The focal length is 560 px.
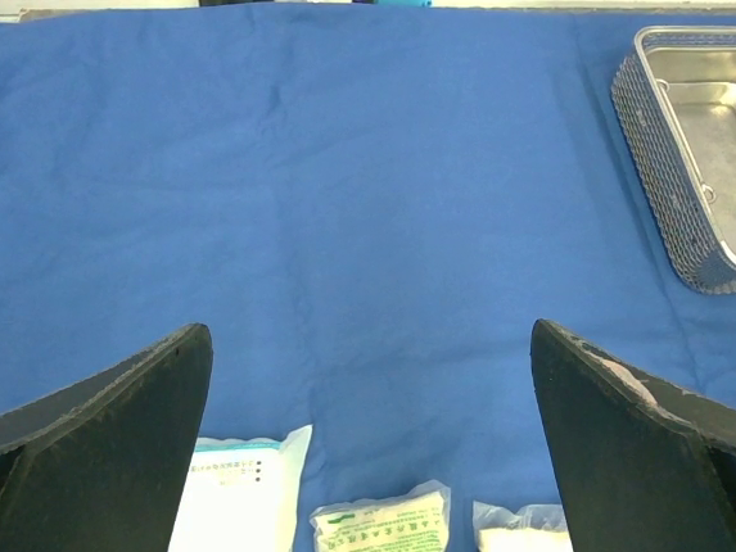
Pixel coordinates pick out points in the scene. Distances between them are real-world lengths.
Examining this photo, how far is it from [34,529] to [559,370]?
10.1cm

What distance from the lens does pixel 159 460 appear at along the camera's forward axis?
4.44 inches

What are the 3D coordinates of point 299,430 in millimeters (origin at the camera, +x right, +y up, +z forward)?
(-45, -102, 370)

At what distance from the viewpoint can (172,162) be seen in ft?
1.541

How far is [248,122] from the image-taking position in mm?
492

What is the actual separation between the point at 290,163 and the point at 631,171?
315 mm

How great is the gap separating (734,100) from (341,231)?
1.410 feet

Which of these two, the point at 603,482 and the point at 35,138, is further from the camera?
the point at 35,138

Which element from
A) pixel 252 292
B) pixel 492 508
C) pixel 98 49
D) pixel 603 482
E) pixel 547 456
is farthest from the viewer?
pixel 98 49

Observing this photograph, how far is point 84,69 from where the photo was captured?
1.637ft

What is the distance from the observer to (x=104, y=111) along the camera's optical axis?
19.05 inches

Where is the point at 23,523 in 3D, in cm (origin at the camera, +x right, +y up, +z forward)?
(-4.3, -3.1, 7.0)

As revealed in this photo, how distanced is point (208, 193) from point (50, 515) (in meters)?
0.408

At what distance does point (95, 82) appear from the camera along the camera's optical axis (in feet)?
1.622

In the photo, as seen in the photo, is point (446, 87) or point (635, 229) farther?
point (446, 87)

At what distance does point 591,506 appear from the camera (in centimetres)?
10.8

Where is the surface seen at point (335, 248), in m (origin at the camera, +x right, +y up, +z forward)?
(-0.026, 0.022, 0.451)

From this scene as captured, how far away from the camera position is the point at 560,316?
1.462 ft

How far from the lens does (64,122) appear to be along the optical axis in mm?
476

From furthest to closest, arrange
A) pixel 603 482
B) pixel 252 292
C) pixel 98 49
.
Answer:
pixel 98 49, pixel 252 292, pixel 603 482

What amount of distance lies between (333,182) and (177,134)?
0.466 ft

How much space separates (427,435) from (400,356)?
0.199ft

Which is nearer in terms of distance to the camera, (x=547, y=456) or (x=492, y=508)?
(x=492, y=508)
